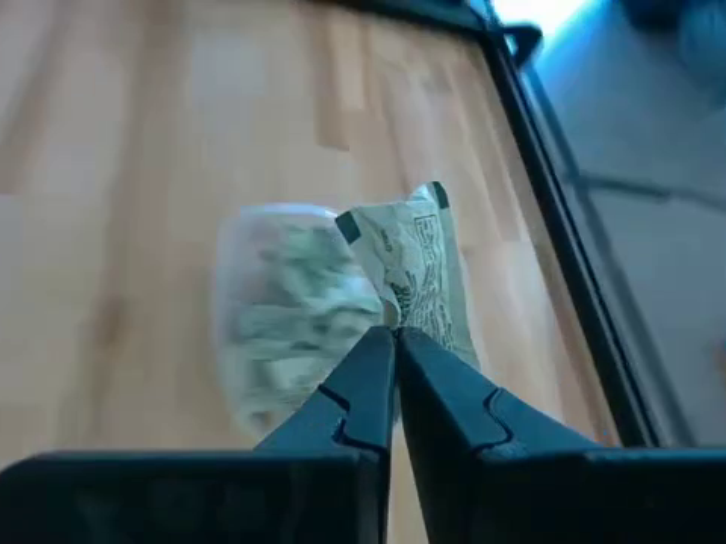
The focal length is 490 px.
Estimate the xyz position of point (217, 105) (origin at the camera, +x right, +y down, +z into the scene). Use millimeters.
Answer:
(-117, -134, 390)

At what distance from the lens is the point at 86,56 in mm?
370

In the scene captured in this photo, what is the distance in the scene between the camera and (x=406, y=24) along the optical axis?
0.54 metres

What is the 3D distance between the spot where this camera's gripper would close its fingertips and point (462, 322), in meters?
0.02

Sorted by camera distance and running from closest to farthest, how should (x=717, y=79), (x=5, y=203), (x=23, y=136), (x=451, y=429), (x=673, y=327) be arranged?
(x=451, y=429) → (x=5, y=203) → (x=23, y=136) → (x=673, y=327) → (x=717, y=79)

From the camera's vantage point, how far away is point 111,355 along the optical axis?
0.892ft

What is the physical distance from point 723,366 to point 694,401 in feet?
0.85

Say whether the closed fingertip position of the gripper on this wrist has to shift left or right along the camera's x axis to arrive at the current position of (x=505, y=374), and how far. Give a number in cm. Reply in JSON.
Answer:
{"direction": "right", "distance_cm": 9.4}

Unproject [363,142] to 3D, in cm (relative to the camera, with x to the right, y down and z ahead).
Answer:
(0.1, -11.2, 42.6)

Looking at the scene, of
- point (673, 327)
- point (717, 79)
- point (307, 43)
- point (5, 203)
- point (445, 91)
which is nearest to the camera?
point (5, 203)

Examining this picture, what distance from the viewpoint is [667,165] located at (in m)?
2.40

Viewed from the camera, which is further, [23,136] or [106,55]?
[106,55]

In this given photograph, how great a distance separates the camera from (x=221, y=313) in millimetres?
306

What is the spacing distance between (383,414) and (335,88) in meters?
0.43

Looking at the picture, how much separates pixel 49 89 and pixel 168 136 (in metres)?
0.09

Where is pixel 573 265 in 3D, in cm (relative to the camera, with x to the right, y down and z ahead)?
(18.0, -0.6, 42.2)

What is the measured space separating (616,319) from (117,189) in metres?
0.39

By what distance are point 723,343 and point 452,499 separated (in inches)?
88.48

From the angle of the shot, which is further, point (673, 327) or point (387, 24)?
point (673, 327)

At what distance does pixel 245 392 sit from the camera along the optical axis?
27.5cm

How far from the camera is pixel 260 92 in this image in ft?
1.36

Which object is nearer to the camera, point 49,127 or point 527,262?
point 49,127

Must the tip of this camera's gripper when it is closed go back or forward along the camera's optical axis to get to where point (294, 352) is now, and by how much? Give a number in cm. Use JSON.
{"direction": "forward", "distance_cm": 14.7}

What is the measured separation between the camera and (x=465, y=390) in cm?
7.5

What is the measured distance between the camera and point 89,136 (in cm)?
33.6

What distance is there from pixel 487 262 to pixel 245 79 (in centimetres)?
25.6

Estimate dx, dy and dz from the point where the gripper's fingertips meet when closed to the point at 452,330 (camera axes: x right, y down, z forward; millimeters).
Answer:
(12, -4, 10)
